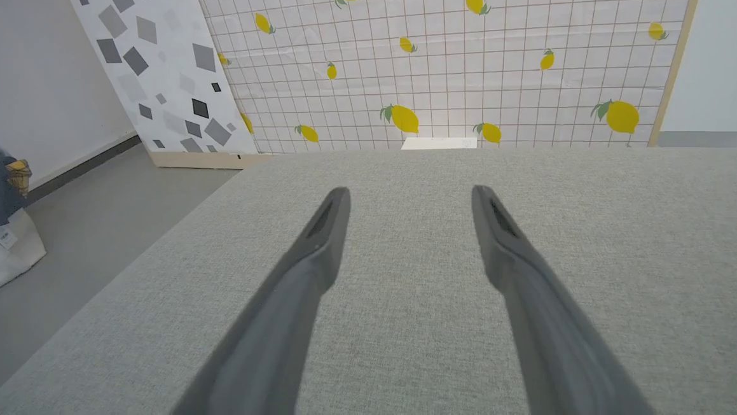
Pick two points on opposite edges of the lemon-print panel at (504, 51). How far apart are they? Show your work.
Actual size ≈ 126.4 cm
Edges: (226, 57), (676, 48)
Size in the image = √((676 − 226)² + (57 − 48)²) = 450 px
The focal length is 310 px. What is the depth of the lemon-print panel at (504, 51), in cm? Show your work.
Distance = focal length × actual size / size in the image = 310 × 126.4 / 450 = 87.1 cm
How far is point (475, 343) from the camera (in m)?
0.186
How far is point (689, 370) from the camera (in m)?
0.156
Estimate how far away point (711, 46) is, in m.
0.842
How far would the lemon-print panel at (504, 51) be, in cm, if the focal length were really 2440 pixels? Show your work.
Distance = focal length × actual size / size in the image = 2440 × 126.4 / 450 = 685.4 cm
